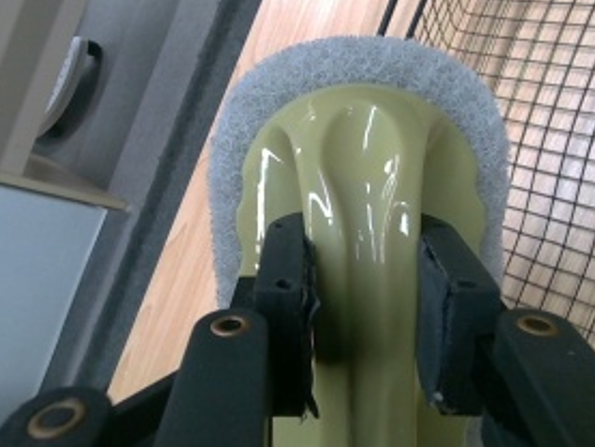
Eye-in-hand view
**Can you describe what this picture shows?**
A black gripper holds an olive-green scrubber with a grey scouring pad above a light wood-grain surface, with a black wire mesh on the right.

**For the spot at pixel (54,112) and the spot at pixel (271,119), how much farther from the camera is the first (meters)?**
1.564

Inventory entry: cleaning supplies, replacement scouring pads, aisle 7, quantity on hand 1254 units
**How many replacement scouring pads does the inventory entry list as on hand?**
1254 units

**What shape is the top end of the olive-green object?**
It is rounded, like a smooth arch.

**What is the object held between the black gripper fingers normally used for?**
Scrubbing and cleaning surfaces

**At what distance from the camera does the scrubber seen at (359,149) appear (meters)?**
0.092

